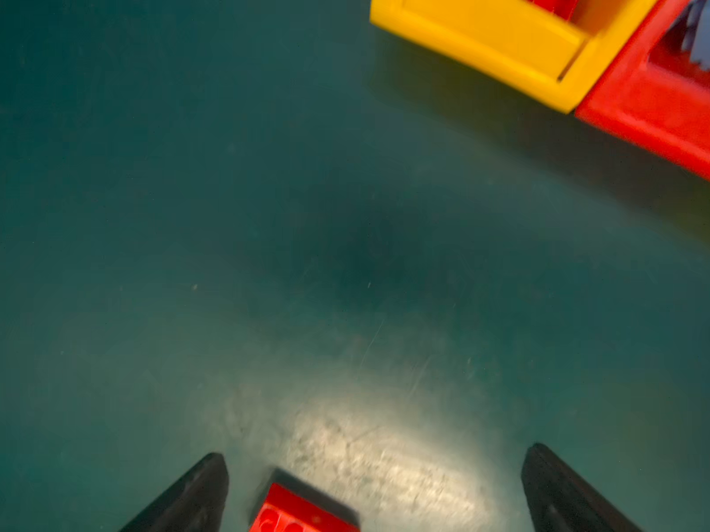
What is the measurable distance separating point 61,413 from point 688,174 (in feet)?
1.367

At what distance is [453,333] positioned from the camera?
0.184 metres

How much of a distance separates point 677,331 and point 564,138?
143 mm

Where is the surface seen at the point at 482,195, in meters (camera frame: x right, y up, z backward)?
(0.081, 0.041, -0.186)

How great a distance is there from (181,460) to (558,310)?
9.87 inches

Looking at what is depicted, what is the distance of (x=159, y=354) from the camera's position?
0.182 m

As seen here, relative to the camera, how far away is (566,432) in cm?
18.4

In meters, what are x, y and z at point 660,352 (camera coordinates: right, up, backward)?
(0.205, -0.054, -0.185)

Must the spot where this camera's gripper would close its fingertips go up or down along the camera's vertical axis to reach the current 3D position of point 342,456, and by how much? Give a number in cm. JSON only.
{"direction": "down", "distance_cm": 5.7}

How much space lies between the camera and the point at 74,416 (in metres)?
0.181

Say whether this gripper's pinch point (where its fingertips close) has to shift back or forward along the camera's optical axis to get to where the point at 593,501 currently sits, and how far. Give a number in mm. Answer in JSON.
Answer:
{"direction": "back", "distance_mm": 28}

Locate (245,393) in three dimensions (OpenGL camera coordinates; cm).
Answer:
(-6.6, -7.3, -18.2)

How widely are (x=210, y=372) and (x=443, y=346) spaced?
0.143 m

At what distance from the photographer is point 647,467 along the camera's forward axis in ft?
0.604

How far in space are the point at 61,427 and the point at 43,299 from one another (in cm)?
7.1

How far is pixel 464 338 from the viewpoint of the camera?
0.184m

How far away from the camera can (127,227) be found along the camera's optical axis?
0.184 meters

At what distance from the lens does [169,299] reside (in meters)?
0.183

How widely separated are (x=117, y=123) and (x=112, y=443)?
176 mm

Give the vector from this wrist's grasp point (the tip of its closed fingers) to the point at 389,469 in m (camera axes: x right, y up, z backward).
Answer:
(0.017, -0.066, -0.090)

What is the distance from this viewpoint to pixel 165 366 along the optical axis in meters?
0.182

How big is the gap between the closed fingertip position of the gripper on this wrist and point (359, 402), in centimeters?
9.4

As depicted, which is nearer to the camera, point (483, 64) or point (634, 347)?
point (483, 64)
